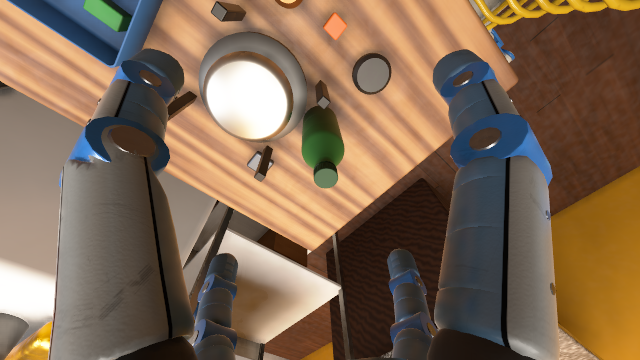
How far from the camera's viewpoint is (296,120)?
0.466 meters

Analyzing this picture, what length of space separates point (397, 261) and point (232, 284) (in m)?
0.106

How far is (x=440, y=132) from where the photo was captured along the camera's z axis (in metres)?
0.516

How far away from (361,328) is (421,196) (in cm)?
82.2

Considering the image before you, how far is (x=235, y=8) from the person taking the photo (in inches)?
13.50

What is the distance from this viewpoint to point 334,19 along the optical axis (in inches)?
14.81

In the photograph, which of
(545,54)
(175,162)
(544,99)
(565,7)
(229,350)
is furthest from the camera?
(544,99)

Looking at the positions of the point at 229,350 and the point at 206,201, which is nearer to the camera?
the point at 229,350

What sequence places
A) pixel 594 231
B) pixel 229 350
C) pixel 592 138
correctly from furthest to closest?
pixel 594 231 → pixel 592 138 → pixel 229 350

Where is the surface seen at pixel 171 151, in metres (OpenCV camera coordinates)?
(-0.312, -0.060, 0.517)

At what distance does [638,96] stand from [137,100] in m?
2.274

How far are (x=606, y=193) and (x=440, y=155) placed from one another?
4.075ft

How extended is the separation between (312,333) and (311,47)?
116.82 inches

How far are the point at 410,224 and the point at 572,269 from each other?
3.834 ft

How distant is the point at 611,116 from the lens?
142.3 cm

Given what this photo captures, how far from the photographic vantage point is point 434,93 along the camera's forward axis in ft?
1.546

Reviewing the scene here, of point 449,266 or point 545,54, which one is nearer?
point 449,266

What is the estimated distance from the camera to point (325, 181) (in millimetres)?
320

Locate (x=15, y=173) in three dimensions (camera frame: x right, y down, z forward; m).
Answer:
(-0.637, -0.014, 0.514)

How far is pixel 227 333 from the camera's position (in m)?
0.119

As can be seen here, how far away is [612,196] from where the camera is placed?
1.646 m

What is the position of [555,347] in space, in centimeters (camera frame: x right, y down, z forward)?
(3.7, 2.7, 3.9)
